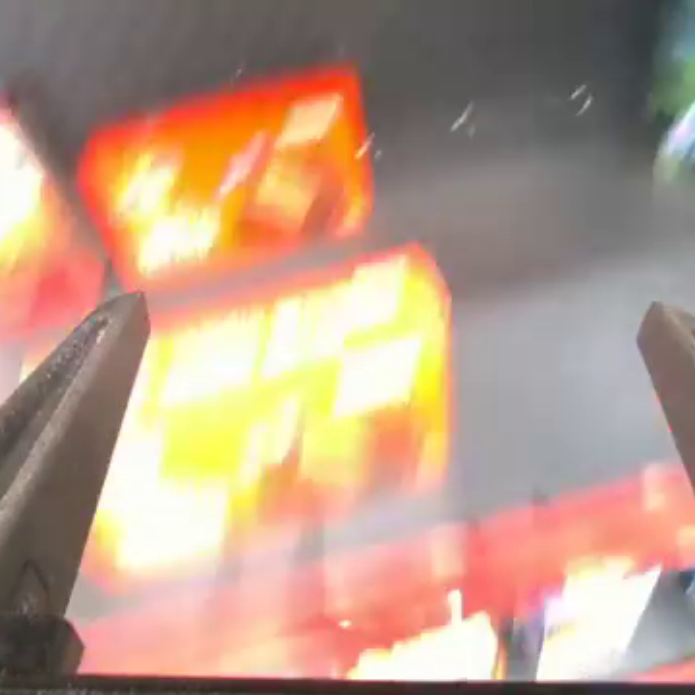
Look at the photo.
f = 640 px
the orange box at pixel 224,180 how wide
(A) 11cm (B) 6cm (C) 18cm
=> A
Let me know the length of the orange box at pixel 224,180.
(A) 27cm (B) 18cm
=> B
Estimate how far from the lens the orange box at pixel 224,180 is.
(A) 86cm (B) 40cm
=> B
